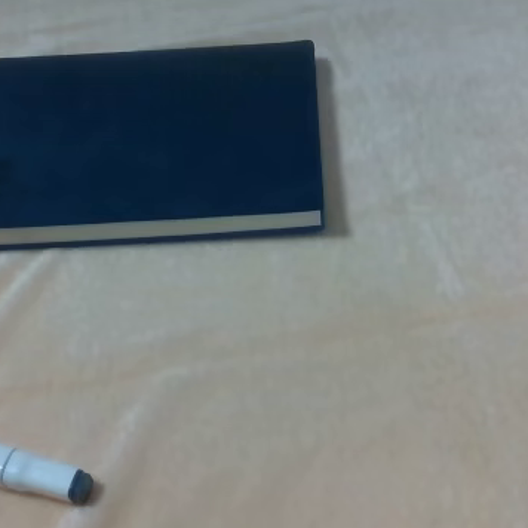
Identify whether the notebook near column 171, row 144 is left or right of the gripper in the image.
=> Left.
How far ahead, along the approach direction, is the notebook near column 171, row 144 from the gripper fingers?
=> Approximately 40.2 centimeters.
